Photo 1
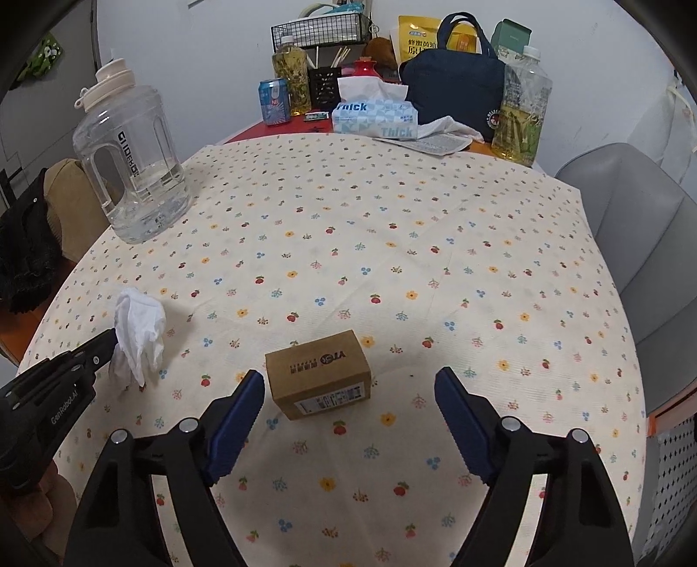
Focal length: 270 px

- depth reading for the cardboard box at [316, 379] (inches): 5
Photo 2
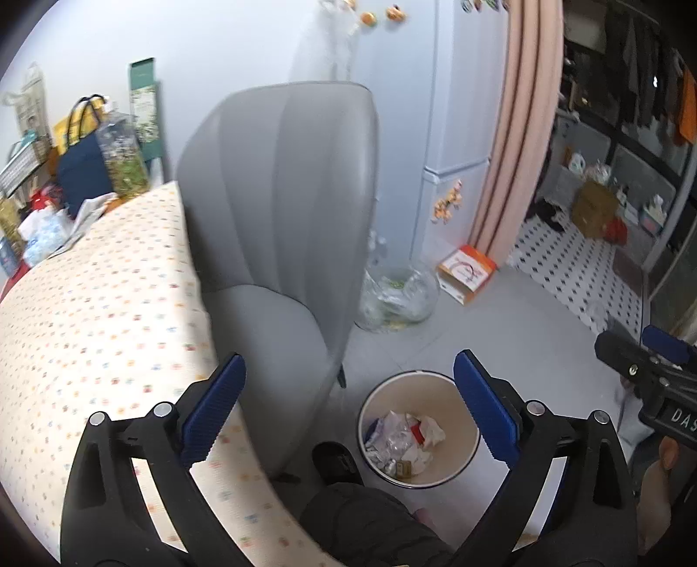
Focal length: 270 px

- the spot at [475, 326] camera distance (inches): 42
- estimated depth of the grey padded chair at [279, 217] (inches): 20
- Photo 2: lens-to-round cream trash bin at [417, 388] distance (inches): 21
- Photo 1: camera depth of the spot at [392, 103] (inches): 14
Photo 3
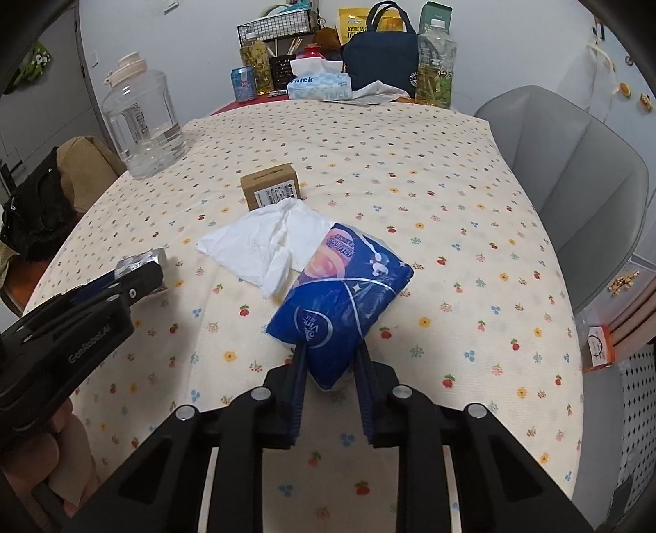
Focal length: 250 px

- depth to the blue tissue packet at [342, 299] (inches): 5
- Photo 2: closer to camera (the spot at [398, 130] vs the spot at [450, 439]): spot at [450, 439]
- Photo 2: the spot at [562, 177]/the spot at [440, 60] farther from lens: spot at [562, 177]
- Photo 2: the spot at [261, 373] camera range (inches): 19
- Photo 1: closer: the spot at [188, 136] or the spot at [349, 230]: spot at [349, 230]
